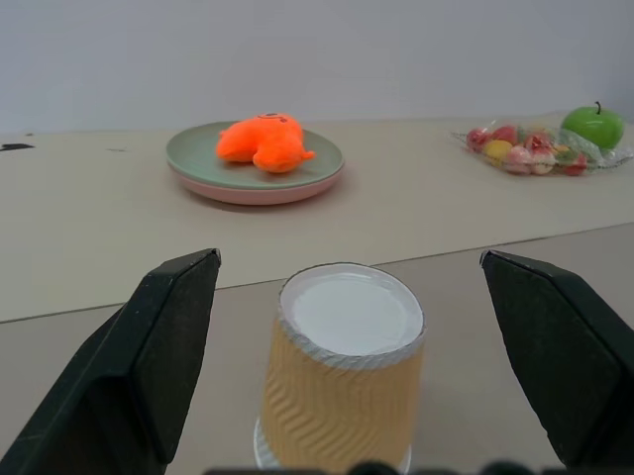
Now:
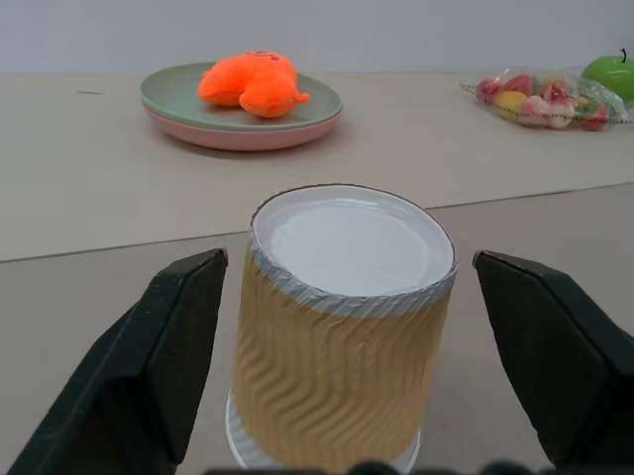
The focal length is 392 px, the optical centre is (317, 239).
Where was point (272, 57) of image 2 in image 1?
[281, 119]
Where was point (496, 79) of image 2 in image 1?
[484, 130]
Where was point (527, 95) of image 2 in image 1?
[512, 144]
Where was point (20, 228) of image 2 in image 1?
[71, 281]
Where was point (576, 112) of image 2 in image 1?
[556, 160]
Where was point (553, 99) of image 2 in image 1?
[534, 149]
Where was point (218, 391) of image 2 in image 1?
[246, 422]
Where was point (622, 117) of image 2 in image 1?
[599, 163]
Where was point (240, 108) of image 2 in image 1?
[253, 165]
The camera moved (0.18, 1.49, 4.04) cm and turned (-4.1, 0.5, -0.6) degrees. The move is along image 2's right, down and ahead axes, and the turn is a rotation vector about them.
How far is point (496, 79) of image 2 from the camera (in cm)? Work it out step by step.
Match in image 1: (484, 130)
Lens distortion: small
Corrected for the turn = (484, 130) rotated by (4.1, -0.5, 0.6) degrees = (485, 101)
Disparity in y = 101 - 79 = 22 px
Pixels from centre = 101 - 239 = -138 px
Depth = (focal length × move down - pixels from centre × move ahead) / disparity = (392 × 1.49 - (-138) × 4.04) / 22 = (584.08 - (-557.52)) / 22 = 1141.6 / 22 = 51.9 cm
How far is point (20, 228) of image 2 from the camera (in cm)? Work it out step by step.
Match in image 1: (71, 281)
Lens distortion: small
Corrected for the turn = (71, 281) rotated by (4.1, -0.5, 0.6) degrees = (67, 250)
Disparity in x = 67 - 20 = 47 px
Pixels from centre = 67 - 317 = -250 px
Depth = (focal length × move right - pixels from centre × move ahead) / disparity = (392 × 0.18 - (-250) × 4.04) / 47 = (70.56 - (-1010)) / 47 = 1080.56 / 47 = 23.0 cm
